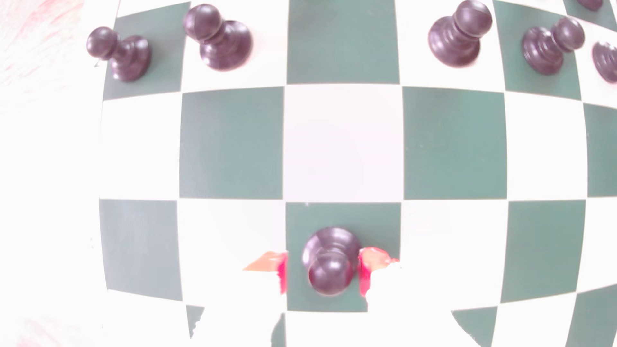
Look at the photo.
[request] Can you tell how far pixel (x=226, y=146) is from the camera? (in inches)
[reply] Its depth is about 5.0 in.
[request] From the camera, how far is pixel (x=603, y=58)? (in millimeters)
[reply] 112 mm or so.
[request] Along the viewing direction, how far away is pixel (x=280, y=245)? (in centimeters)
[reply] I'd say 12.7 cm.
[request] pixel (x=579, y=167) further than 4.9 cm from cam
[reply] yes
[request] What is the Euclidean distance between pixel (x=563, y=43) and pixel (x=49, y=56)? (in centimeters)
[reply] It comes to 21.5 cm.
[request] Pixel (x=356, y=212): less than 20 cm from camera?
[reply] yes
